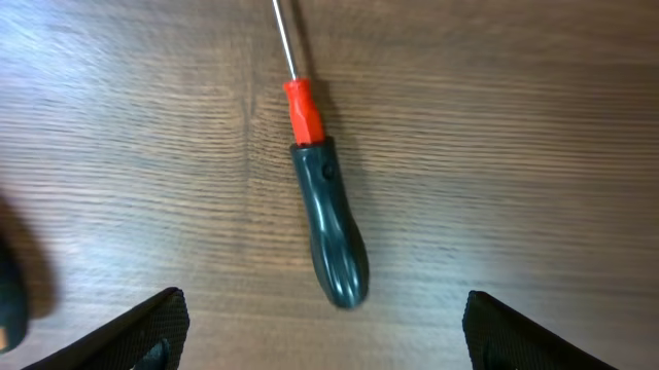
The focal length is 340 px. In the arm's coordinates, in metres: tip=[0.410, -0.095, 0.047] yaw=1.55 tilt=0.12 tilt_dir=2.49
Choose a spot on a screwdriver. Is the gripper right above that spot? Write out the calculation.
Screwdriver: pixel (340, 258)
Where the gripper would land: (319, 238)
Gap right in the image ≈ 0.008 m
Gap up in the image ≈ -0.009 m
Image right, in the arm's axes = (cos(yaw), sin(yaw)) = (cos(1.55), sin(1.55)) = (0.021, 1.000)
Image up, in the arm's axes = (-sin(yaw), cos(yaw)) = (-1.000, 0.021)
Move = gap right × image right + gap up × image up = 0.008 × (0.021, 1.000) + (-0.009) × (-1.000, 0.021) = (0.009, 0.008) m
Target = tip + move = (0.410, -0.095) + (0.009, 0.008) = (0.419, -0.087) m
Length of the move = √(0.009² + 0.008²) = 0.012 m
Lined up (within 0.02 m)? 0.012 < 0.02, so yes
